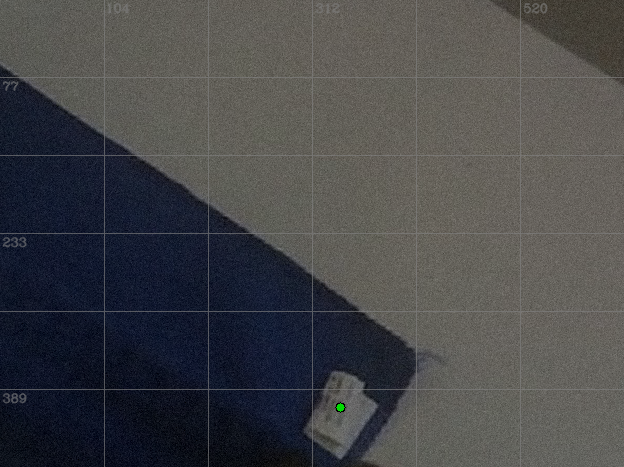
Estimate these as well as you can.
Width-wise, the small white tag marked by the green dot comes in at 19 mm.
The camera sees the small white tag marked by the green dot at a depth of 364 mm.
